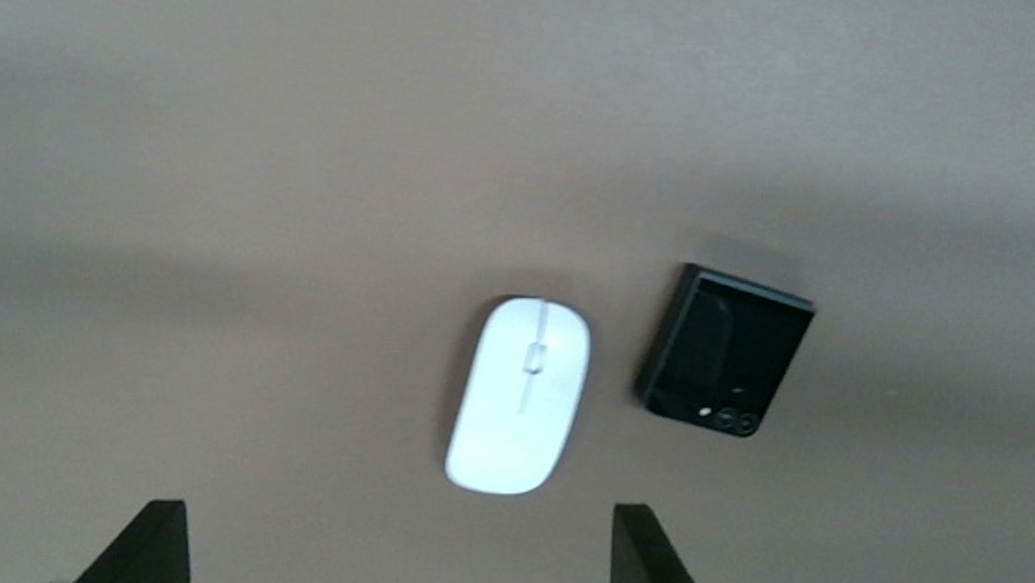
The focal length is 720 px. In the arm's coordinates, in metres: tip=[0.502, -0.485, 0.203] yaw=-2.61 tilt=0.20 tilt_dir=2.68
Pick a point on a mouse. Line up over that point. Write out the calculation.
Mouse: at (527, 369)
Going straight down, the gripper lands at: (378, 291)
Offset right in the image ≈ 0.071 m
Offset up in the image ≈ -0.038 m
Image right, in the arm's axes = (cos(yaw), sin(yaw)) = (cos(-2.61), sin(-2.61)) = (-0.862, -0.507)
Image up, in the arm's axes = (-sin(yaw), cos(yaw)) = (0.507, -0.862)
Move = offset right × image right + offset up × image up = 0.071 × (-0.862, -0.507) + (-0.038) × (0.507, -0.862) = (-0.080, -0.003) m
Target = tip + move = (0.502, -0.485) + (-0.080, -0.003) = (0.422, -0.488) m
Length of the move = √((-0.080)² + (-0.003)²) = 0.080 m
Lined up to begin with (within 0.02 m)? 0.080 ≥ 0.02, so no
